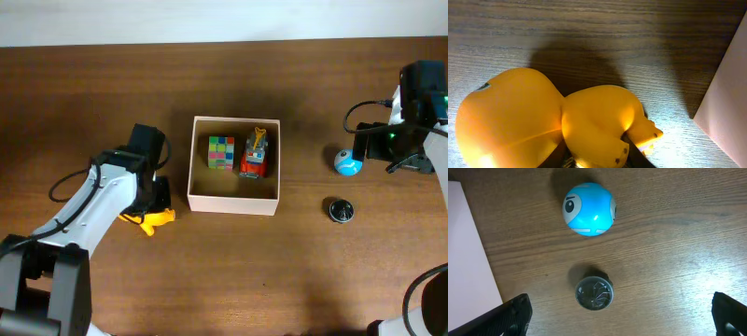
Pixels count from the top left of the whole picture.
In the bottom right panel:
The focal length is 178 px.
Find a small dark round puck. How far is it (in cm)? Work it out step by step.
Location: (593, 292)
Opposite edges: (575, 293), (613, 293)
Size in the image = 613 - 575 = 38 px
Physical size ≈ 5.0 cm
Depth = focal length · physical size / size in the image = 178 · 5.0 / 38 = 23.4 cm
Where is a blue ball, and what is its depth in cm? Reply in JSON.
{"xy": [588, 209], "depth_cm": 17.9}
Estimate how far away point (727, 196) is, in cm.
23.1
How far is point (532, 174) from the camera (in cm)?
22.7
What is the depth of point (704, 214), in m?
0.237
